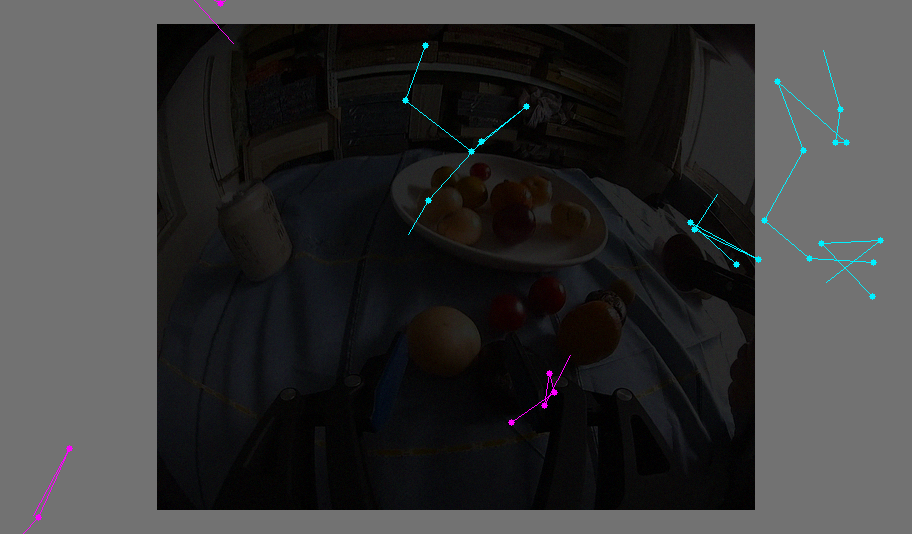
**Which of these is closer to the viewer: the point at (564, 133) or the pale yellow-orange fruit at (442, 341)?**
The closer one is the pale yellow-orange fruit at (442, 341).

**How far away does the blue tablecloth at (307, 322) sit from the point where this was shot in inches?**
6 inches.

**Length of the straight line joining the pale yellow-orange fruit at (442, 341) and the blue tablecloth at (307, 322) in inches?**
About 4 inches.

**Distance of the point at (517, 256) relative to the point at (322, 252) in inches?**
They're about 8 inches apart.

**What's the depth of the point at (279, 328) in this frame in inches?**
The depth is 6 inches.

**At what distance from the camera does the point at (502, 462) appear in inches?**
It's roughly 4 inches from the lens.

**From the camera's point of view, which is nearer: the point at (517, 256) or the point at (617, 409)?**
Closer: the point at (617, 409)

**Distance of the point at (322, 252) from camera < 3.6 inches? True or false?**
False.

